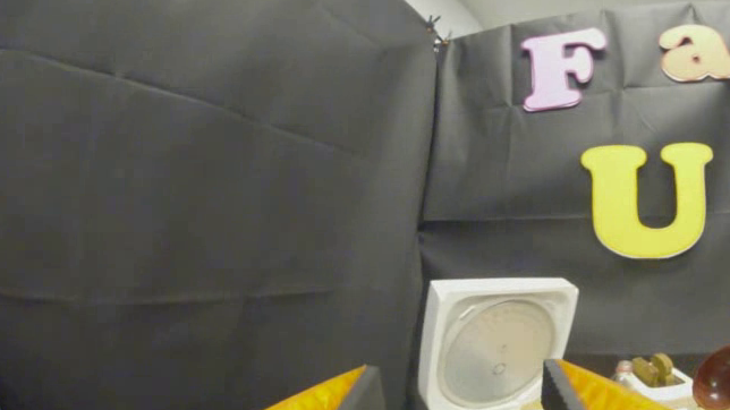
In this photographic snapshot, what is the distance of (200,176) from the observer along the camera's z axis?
651 mm

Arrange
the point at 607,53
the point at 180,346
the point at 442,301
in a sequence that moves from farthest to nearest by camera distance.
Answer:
1. the point at 607,53
2. the point at 180,346
3. the point at 442,301

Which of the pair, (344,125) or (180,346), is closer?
(180,346)

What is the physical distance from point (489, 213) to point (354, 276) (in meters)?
0.455

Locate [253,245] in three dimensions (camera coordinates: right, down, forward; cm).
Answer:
(-24.3, 9.4, 75.0)

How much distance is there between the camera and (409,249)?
3.927 feet

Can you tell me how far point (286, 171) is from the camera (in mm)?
830

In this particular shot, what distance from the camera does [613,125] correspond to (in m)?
0.821

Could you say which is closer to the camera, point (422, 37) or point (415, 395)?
point (415, 395)

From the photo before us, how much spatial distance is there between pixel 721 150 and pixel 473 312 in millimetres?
823

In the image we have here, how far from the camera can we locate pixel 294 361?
787mm

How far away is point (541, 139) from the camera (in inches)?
38.63

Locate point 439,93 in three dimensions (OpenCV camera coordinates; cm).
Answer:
(27.6, -50.5, 135.2)

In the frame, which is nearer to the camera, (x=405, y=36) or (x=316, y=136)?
(x=316, y=136)

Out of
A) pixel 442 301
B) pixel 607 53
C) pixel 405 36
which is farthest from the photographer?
pixel 405 36

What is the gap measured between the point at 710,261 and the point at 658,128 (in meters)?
0.438

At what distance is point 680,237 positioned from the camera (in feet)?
2.059

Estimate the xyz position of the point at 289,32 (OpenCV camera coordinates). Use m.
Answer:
(-0.218, -0.485, 0.813)

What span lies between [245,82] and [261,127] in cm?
12.1

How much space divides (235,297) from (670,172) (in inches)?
42.91

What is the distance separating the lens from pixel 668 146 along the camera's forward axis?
26.85 inches

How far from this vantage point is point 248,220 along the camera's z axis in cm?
74.3

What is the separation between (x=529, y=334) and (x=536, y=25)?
126.2 centimetres
